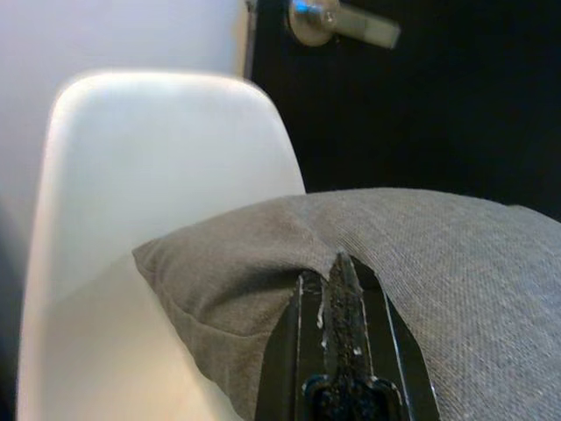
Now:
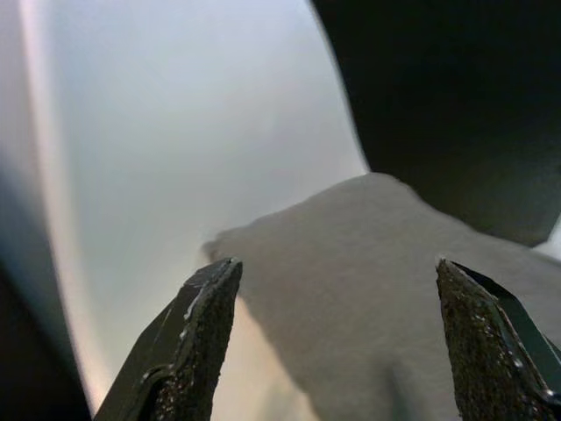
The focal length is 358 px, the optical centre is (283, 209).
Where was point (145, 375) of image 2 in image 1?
on the gripper
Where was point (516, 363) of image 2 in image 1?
on the gripper
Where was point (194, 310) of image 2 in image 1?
on the gripper
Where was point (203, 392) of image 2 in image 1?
on the gripper
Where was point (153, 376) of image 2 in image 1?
on the gripper
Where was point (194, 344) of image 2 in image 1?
on the gripper
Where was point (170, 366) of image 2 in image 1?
on the gripper
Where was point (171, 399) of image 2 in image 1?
on the gripper
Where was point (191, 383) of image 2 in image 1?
on the gripper
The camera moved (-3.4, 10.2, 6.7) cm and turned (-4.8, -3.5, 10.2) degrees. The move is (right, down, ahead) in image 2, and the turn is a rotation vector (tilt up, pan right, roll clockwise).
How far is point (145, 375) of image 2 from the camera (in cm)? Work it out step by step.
In image 1: it moves with the camera, so can't triangulate
Estimated depth ≈ 6.6 cm
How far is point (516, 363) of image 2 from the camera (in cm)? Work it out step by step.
In image 1: it moves with the camera, so can't triangulate
Estimated depth ≈ 6.9 cm
